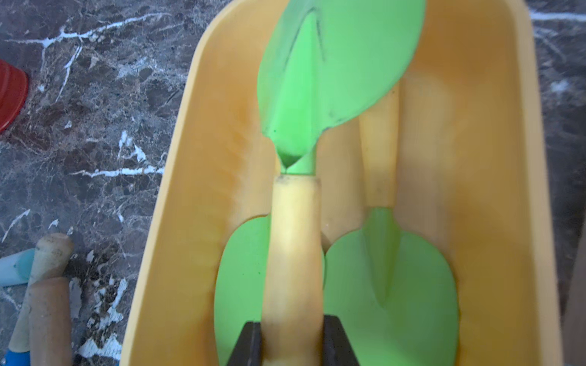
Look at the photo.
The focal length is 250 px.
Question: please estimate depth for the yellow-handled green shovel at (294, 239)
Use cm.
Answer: 8.3cm

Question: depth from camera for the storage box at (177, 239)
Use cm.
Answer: 13.9cm

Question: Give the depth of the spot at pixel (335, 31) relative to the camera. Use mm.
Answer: 88mm

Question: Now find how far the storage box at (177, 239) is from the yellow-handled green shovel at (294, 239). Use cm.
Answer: 8.6cm

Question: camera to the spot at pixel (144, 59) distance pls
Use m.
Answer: 0.265m

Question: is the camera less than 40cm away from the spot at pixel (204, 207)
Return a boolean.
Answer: true

